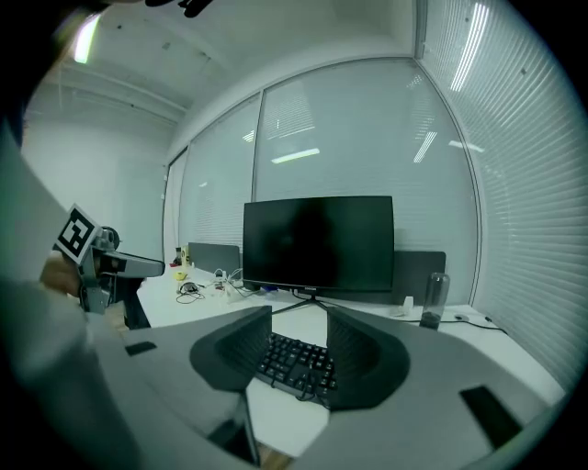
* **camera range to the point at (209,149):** 1166 mm
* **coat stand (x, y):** no coat stand visible
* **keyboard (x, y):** (296,363)
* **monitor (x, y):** (317,243)
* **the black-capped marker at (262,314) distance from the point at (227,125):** not visible
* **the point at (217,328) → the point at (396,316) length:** 609 mm
